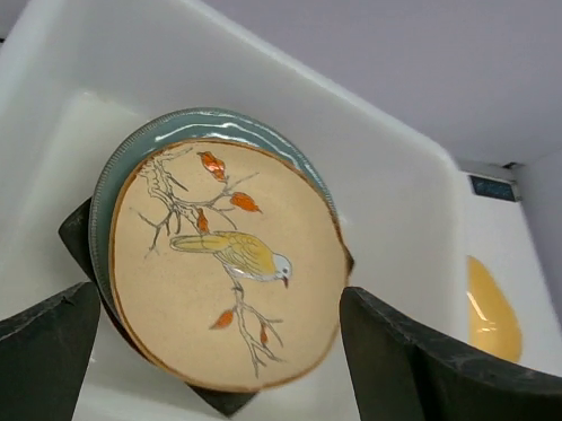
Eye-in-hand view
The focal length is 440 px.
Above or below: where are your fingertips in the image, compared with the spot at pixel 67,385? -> Above
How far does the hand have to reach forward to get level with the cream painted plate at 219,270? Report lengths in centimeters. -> 12
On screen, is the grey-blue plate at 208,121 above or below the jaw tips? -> Above
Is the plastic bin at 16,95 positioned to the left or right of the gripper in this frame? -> left
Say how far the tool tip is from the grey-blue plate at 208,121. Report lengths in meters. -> 0.25
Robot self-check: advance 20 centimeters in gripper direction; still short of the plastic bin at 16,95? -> No
